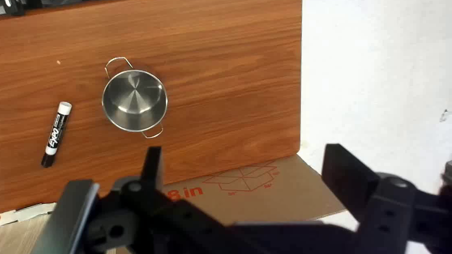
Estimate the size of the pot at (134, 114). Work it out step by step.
Physical size ≈ 10.0 cm
Edge pixels: (103, 92), (167, 99)
Apparent size = √((167 - 103)² + (99 - 92)²) = 64 px
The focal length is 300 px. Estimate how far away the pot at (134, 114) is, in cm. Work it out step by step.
Distance = focal length × physical size / apparent size = 300 × 10.0 / 64 = 46.9 cm
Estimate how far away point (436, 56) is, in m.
1.333
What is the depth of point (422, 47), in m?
1.302
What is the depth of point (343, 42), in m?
1.224
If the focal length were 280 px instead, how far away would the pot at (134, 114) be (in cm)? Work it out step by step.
Distance = focal length × physical size / apparent size = 280 × 10.0 / 64 = 43.8 cm
